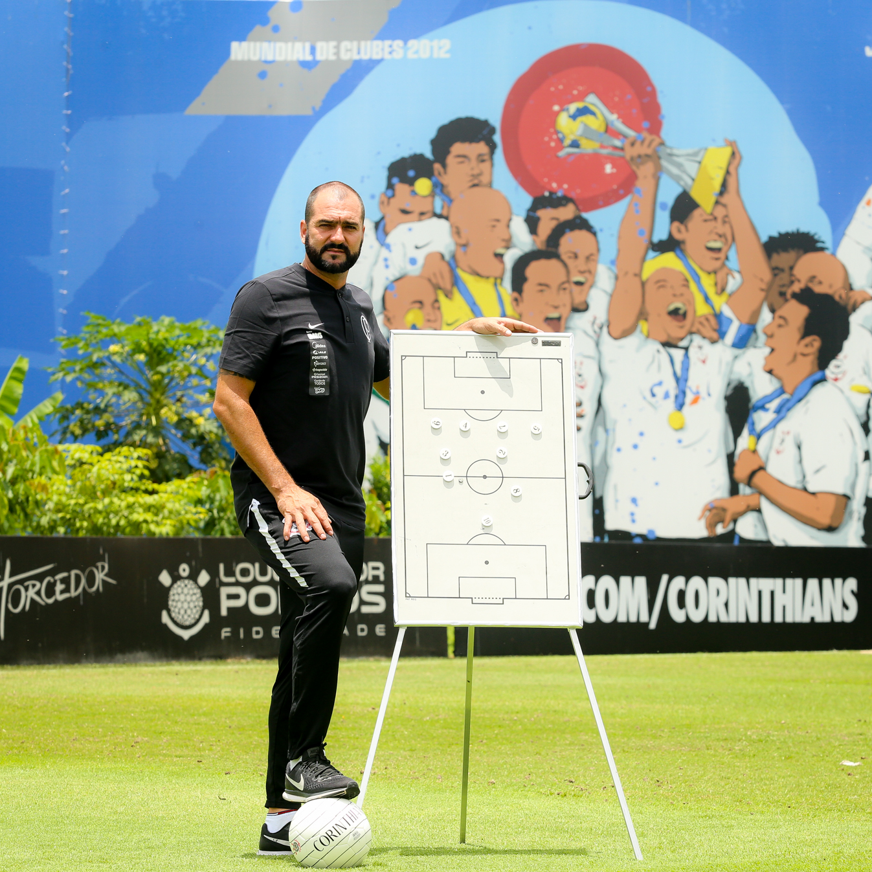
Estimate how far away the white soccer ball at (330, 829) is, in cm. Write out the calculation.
Endpoints: (288, 833), (371, 833)
Physical span ≈ 24.7 cm
Span in pixels = 371 - 288 = 83 px
Focal length ≈ 2430 px
Distance = focal length * physical span / span in pixels = 2430 * 24.7 / 83 = 723.1 cm
